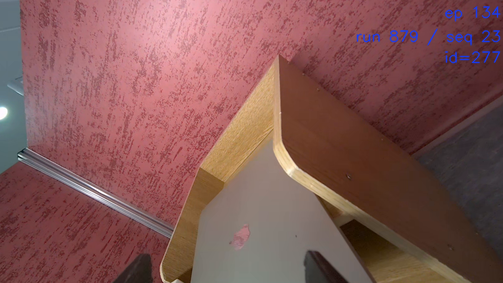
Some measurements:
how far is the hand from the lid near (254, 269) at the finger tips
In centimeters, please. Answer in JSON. {"estimate_cm": 14.2}
